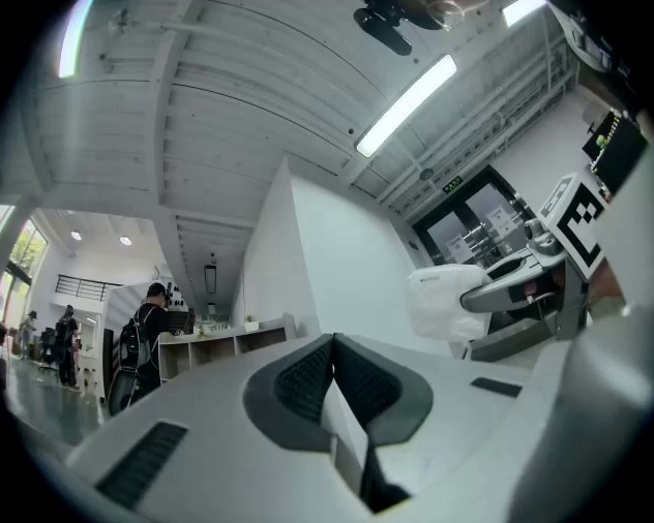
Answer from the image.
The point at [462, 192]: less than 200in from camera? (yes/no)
Yes

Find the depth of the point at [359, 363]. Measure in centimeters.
7.8cm

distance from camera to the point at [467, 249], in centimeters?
204.1cm

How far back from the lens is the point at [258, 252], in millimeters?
1720mm

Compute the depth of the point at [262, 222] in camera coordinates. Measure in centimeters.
173.8cm

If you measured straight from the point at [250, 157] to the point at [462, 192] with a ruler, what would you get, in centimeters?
315.4cm

